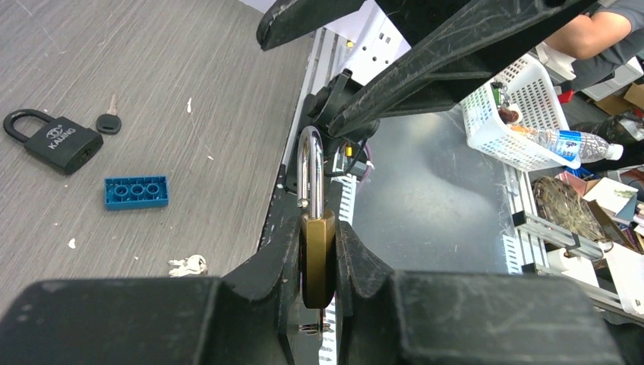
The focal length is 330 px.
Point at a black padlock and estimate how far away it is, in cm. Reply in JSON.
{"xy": [65, 144], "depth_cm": 35.7}
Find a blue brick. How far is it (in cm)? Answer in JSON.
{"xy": [135, 192], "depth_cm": 38.3}
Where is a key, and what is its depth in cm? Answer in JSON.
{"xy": [108, 121], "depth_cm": 41.1}
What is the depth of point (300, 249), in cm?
11.4
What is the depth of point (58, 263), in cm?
32.9
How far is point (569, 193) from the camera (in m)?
1.14
